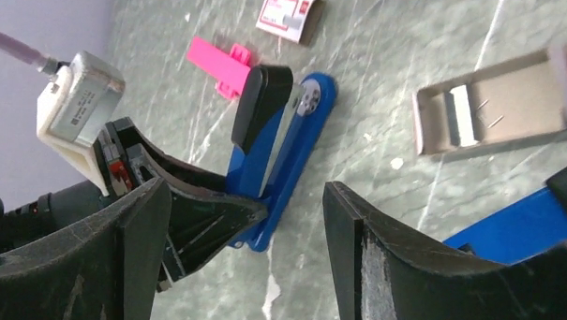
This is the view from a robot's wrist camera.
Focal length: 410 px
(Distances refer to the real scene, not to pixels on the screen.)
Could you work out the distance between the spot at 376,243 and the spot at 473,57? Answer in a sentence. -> The actual distance between the spot at 376,243 and the spot at 473,57 is close to 7.2 in.
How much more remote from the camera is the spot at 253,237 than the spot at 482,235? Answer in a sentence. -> From the camera, the spot at 253,237 is more distant than the spot at 482,235 by 6.2 in.
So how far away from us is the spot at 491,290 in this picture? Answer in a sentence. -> The distance between the lens and the spot at 491,290 is 1.9 in.
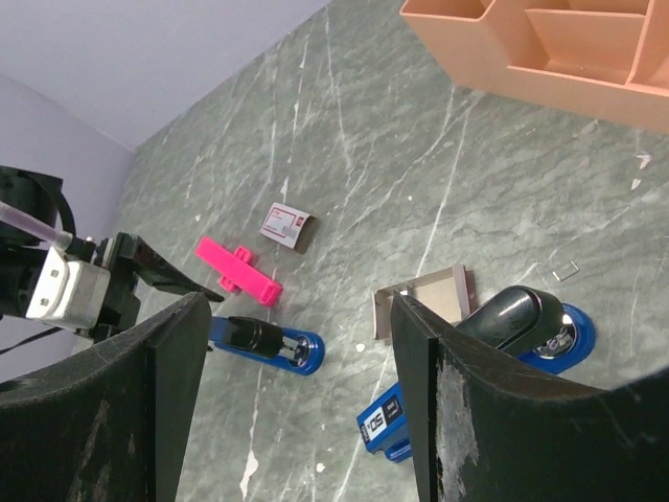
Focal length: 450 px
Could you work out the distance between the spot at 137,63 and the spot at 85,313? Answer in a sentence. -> The actual distance between the spot at 137,63 and the spot at 85,313 is close to 23.5 in.
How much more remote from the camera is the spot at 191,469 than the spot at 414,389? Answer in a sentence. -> From the camera, the spot at 191,469 is more distant than the spot at 414,389 by 12.7 in.
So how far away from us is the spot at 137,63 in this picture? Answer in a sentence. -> The distance between the lens and the spot at 137,63 is 29.4 in.
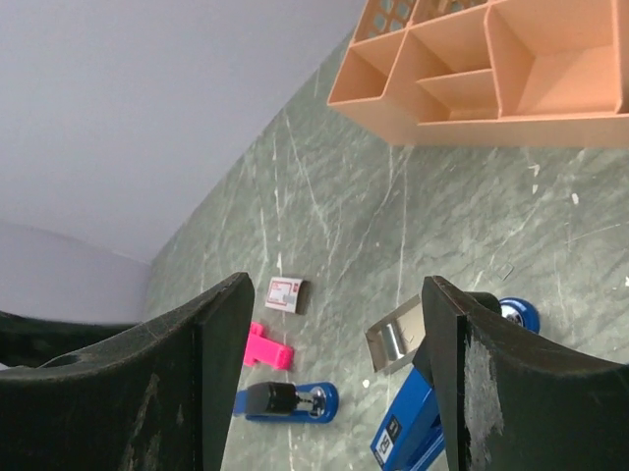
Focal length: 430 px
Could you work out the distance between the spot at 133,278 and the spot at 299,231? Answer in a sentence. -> The actual distance between the spot at 133,278 and the spot at 299,231 is close to 24.5 in.
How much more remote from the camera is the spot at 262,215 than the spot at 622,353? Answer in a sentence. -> From the camera, the spot at 262,215 is more distant than the spot at 622,353 by 16.4 in.
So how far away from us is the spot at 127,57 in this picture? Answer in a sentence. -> The distance between the lens and the spot at 127,57 is 24.9 in.
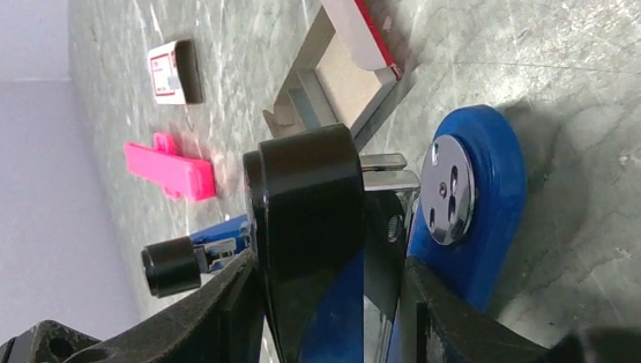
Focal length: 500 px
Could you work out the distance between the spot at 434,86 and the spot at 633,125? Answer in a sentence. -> The actual distance between the spot at 434,86 and the spot at 633,125 is close to 2.3 in.
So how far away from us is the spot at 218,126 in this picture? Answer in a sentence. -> The distance between the lens and the spot at 218,126 is 12.3 in.
